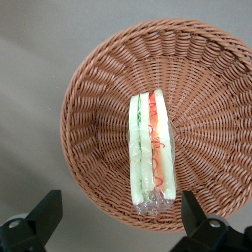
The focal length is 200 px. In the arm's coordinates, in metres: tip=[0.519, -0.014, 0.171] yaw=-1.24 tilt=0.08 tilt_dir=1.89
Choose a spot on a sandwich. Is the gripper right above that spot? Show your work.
Sandwich: pixel (150, 152)
Where the gripper would land: (132, 164)
Gap right in the image: about 0.021 m
Gap up in the image: about 0.013 m
Image right, in the arm's axes = (cos(yaw), sin(yaw)) = (cos(-1.24), sin(-1.24)) = (0.325, -0.946)
Image up, in the arm's axes = (-sin(yaw), cos(yaw)) = (0.946, 0.325)
Move = gap right * image right + gap up * image up = 0.021 * (0.325, -0.946) + 0.013 * (0.946, 0.325) = (0.019, -0.016) m
Target = tip + move = (0.519, -0.014) + (0.019, -0.016) = (0.538, -0.030) m
Length of the move = sqrt(0.019^2 + (-0.016)^2) = 0.025 m
Lined up (within 0.02 m)? 0.025 >= 0.02, so no
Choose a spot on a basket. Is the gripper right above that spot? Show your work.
Basket: pixel (221, 95)
Where the gripper would land: (132, 164)
Gap right in the image: about 0.123 m
Gap up in the image: about 0.076 m
Image right, in the arm's axes = (cos(yaw), sin(yaw)) = (cos(-1.24), sin(-1.24)) = (0.325, -0.946)
Image up, in the arm's axes = (-sin(yaw), cos(yaw)) = (0.946, 0.325)
Move = gap right * image right + gap up * image up = 0.123 * (0.325, -0.946) + 0.076 * (0.946, 0.325) = (0.112, -0.092) m
Target = tip + move = (0.519, -0.014) + (0.112, -0.092) = (0.631, -0.106) m
Length of the move = sqrt(0.112^2 + (-0.092)^2) = 0.145 m
Lined up (within 0.02 m)? 0.145 >= 0.02, so no
